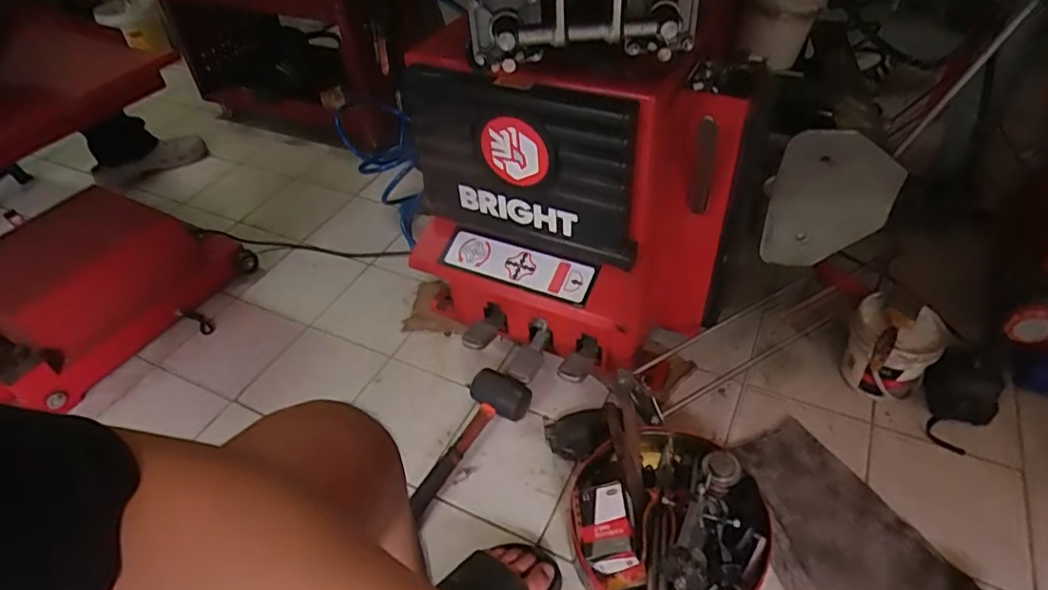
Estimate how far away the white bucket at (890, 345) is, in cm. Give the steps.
Opposite edges: (927, 305), (857, 390)
True size ≈ 17.6 cm
Size in pixels = √((927 - 857)² + (390 - 305)²) = 110 px
Focal length ≈ 600 px
Distance = focal length × true size / size in pixels = 600 × 17.6 / 110 = 96.0 cm
